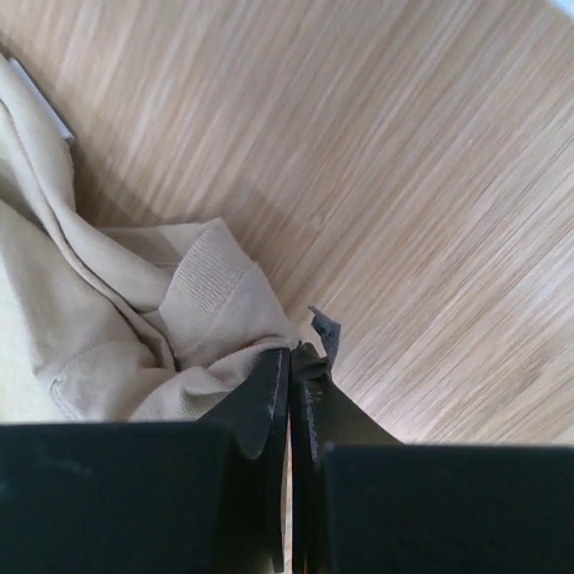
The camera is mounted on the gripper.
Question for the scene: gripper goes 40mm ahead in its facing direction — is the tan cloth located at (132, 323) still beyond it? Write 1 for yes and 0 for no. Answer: 0
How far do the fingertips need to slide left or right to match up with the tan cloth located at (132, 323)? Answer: Left: 5.8cm.
